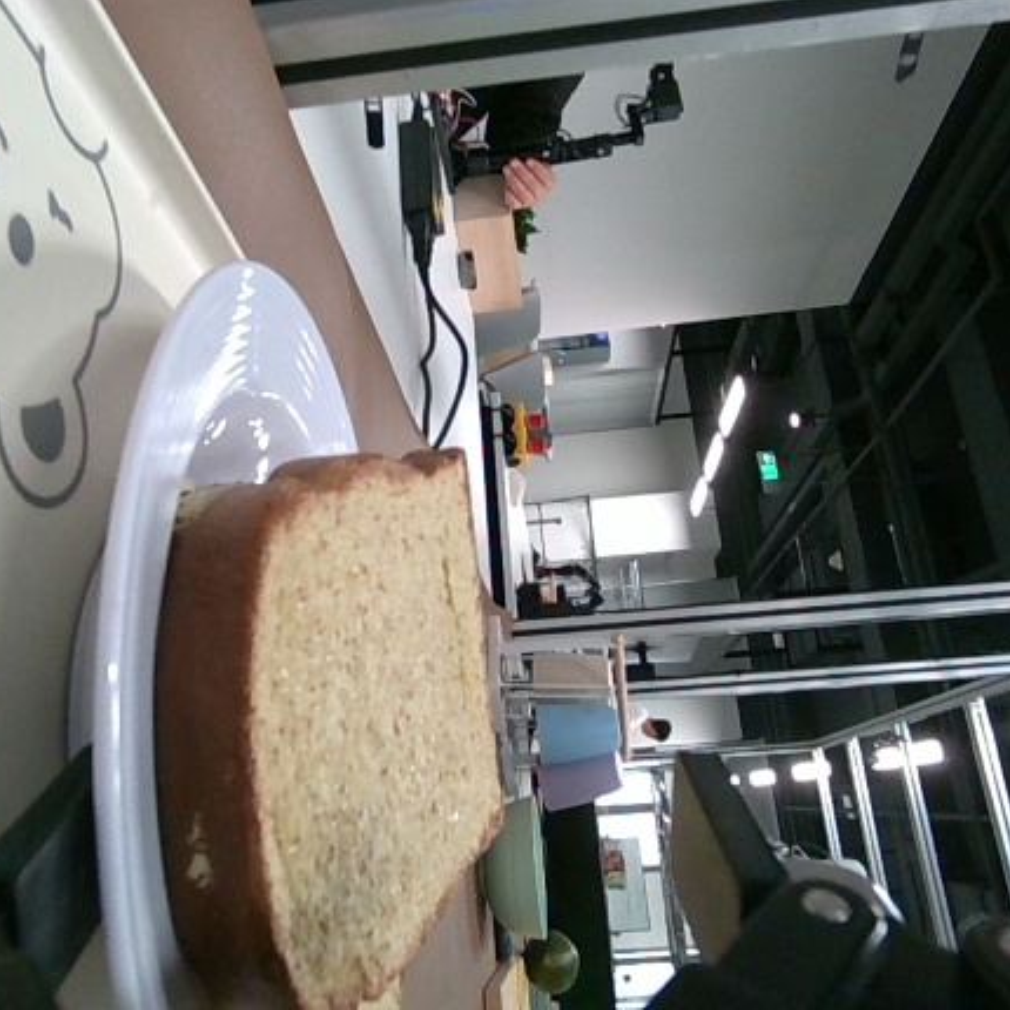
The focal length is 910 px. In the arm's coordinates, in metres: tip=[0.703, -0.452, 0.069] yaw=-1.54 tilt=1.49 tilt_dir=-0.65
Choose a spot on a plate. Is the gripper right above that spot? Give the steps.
Plate: at (261, 346)
Going straight down, the gripper lands at: (338, 806)
Gap right in the picture ≈ -0.028 m
Gap up in the picture ≈ 0.106 m
Picture right, in the arm's axes = (cos(yaw), sin(yaw)) = (cos(-1.54), sin(-1.54)) = (0.031, -1.000)
Picture up, in the arm's axes = (-sin(yaw), cos(yaw)) = (1.000, 0.031)
Move = gap right × picture right + gap up × picture up = -0.028 × (0.031, -1.000) + 0.106 × (1.000, 0.031) = (0.105, 0.031) m
Goal = tip + move = (0.703, -0.452) + (0.105, 0.031) = (0.808, -0.421) m
Length of the move = √(0.105² + 0.031²) = 0.109 m
Lined up (within 0.02 m)? 0.109 ≥ 0.02, so no
